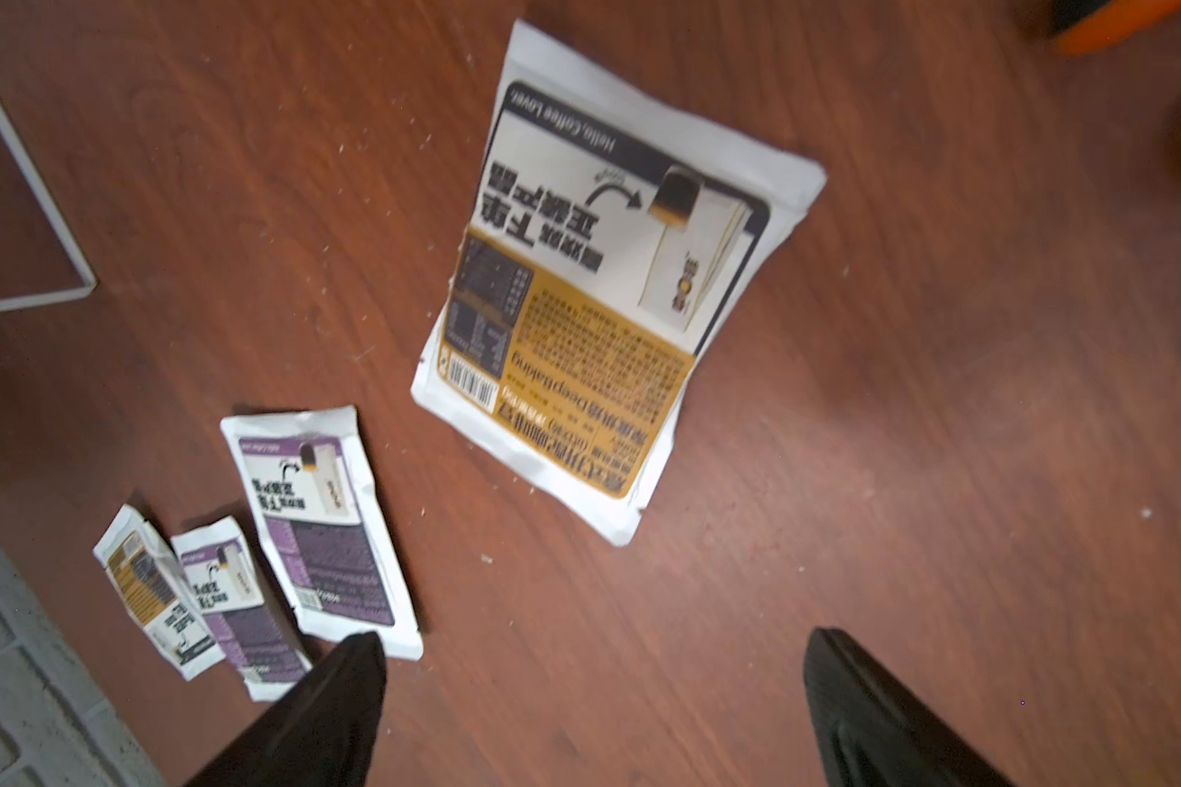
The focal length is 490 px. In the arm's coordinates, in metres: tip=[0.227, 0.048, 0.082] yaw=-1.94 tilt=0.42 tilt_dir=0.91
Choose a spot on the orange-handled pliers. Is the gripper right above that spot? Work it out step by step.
Orange-handled pliers: at (1142, 5)
Where the gripper would land: (691, 475)
Error right in the image ≈ 0.072 m
Error up in the image ≈ 0.106 m
Image right, in the arm's axes = (cos(yaw), sin(yaw)) = (cos(-1.94), sin(-1.94)) = (-0.361, -0.933)
Image up, in the arm's axes = (-sin(yaw), cos(yaw)) = (0.933, -0.361)
Move = error right × image right + error up × image up = 0.072 × (-0.361, -0.933) + 0.106 × (0.933, -0.361) = (0.073, -0.105) m
Target = tip + move = (0.227, 0.048) + (0.073, -0.105) = (0.300, -0.057) m
Distance to move = √(0.073² + (-0.105)²) = 0.128 m
Lined up (within 0.02 m)? 0.128 ≥ 0.02, so no
